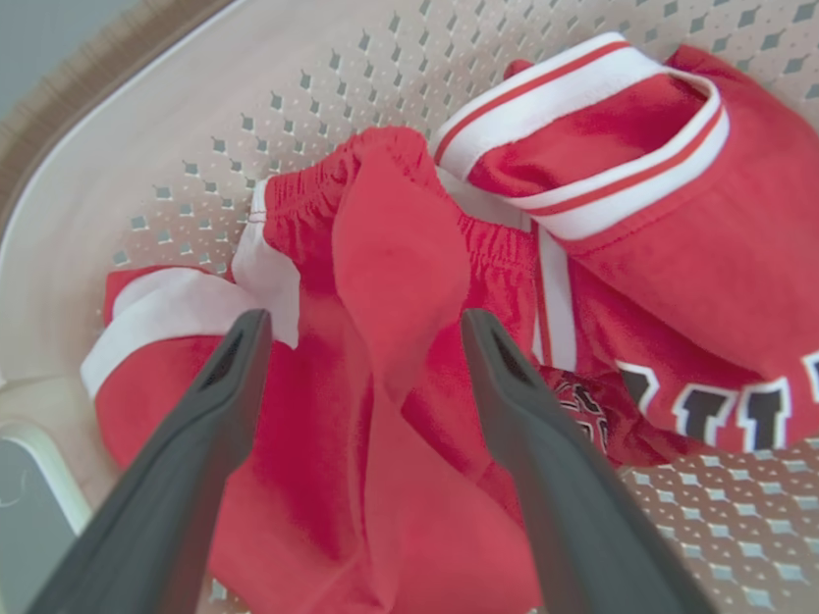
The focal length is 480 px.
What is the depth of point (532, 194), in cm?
16.4
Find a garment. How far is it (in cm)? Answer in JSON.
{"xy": [755, 321], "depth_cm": 12.0}
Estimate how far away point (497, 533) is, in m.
0.124
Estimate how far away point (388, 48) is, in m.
0.174
